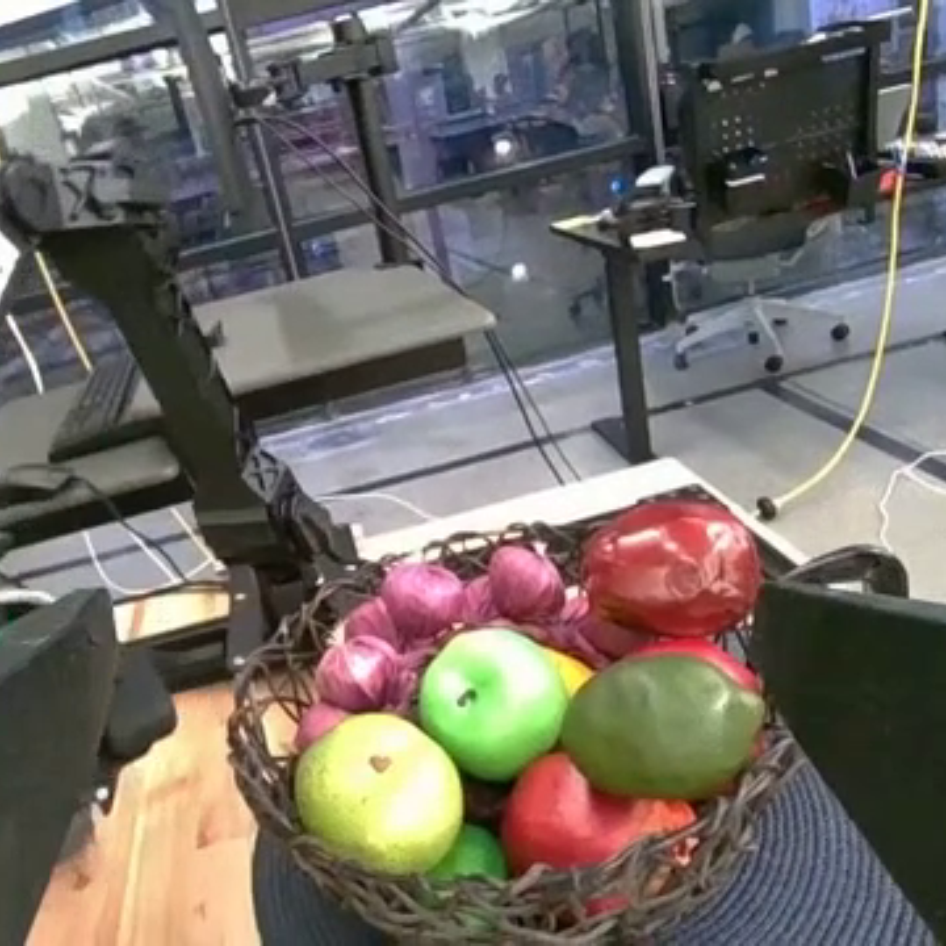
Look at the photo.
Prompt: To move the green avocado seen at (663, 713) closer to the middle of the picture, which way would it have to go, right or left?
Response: left

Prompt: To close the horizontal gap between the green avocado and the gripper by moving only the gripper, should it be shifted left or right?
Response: right

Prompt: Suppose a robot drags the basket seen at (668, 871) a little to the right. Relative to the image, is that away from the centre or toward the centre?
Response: away from the centre

